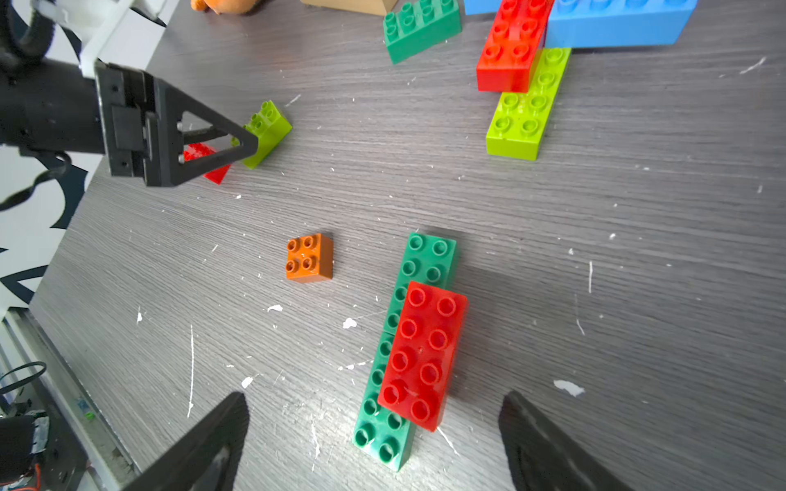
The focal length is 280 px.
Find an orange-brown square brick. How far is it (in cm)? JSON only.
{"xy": [309, 251], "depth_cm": 21.8}
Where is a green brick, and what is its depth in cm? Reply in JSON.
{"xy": [520, 121], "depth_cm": 17.2}
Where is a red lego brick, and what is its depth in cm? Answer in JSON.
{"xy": [416, 382], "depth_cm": 14.3}
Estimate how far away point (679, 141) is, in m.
0.150
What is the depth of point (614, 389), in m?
0.135
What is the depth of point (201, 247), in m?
0.313
